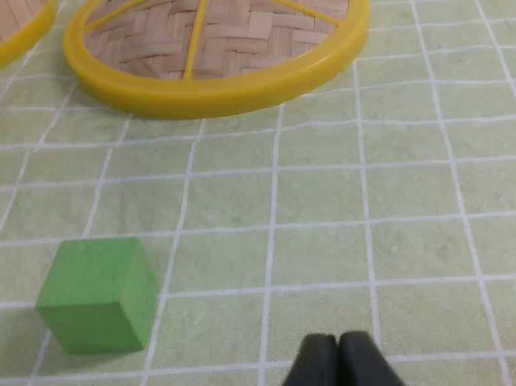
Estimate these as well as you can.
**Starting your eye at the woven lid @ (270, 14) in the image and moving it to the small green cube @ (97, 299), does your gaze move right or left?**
Left

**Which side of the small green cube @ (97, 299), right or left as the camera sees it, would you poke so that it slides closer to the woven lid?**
Left

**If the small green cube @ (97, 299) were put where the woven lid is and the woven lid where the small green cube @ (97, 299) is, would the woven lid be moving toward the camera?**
Yes

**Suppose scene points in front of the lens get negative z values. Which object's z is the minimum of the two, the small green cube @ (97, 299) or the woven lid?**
The woven lid

